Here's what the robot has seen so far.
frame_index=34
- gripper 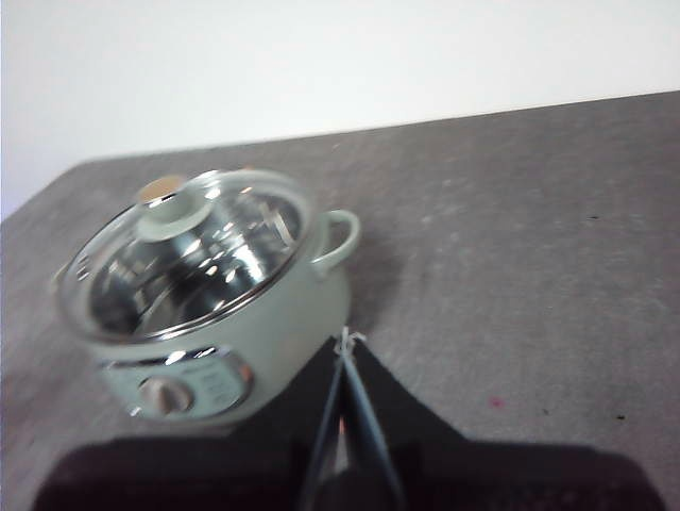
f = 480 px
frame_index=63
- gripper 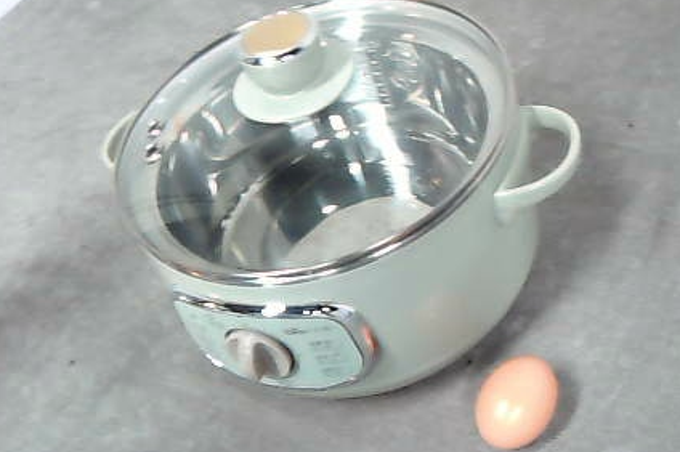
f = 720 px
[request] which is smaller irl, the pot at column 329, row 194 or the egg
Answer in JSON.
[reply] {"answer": "egg"}
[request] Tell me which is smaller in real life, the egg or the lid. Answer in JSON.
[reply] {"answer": "egg"}
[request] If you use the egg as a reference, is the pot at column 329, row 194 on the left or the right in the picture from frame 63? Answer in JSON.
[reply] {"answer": "left"}
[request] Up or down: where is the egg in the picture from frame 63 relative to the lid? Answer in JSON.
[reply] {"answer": "down"}
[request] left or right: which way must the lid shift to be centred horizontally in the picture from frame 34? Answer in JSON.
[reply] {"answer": "right"}
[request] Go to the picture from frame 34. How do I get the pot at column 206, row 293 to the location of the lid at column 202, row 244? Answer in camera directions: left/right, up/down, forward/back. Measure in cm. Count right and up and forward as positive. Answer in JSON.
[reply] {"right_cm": 0.0, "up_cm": 5.4, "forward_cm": -1.5}
